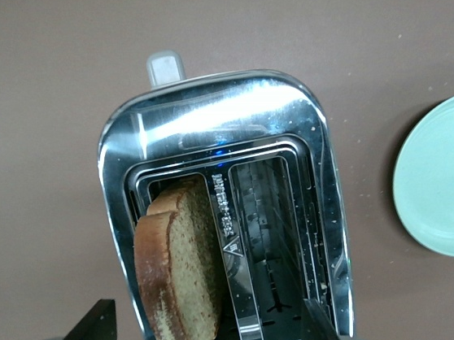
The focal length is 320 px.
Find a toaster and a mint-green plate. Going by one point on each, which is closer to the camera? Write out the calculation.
Toaster: at (247, 130), depth ≈ 19.0 cm
Mint-green plate: at (441, 167), depth ≈ 37.6 cm
Depths: 19.0 < 37.6
Closer: toaster
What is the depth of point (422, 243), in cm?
38.0
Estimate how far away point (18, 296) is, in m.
0.41
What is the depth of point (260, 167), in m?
0.21
